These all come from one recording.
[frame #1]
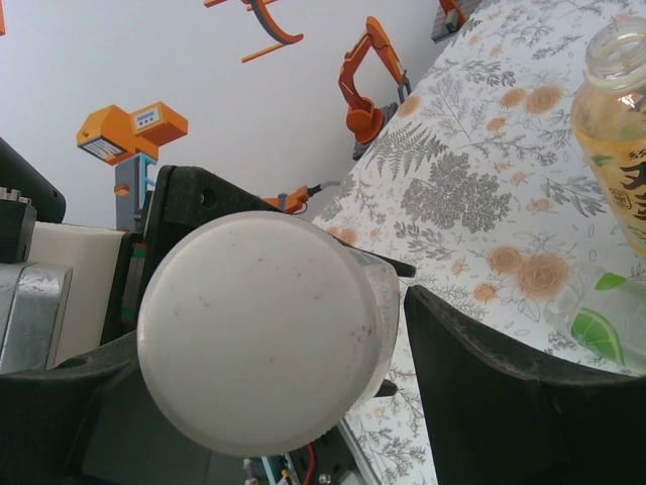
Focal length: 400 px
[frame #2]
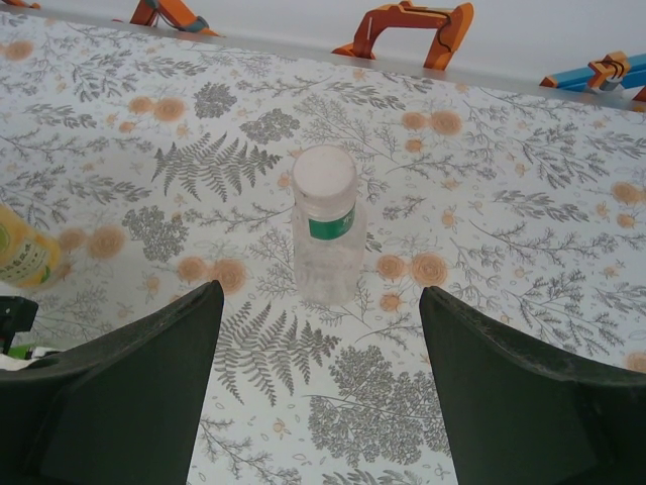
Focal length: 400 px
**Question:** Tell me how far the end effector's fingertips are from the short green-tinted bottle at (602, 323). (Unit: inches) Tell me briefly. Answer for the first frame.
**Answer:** 9.1 inches from the fingertips.

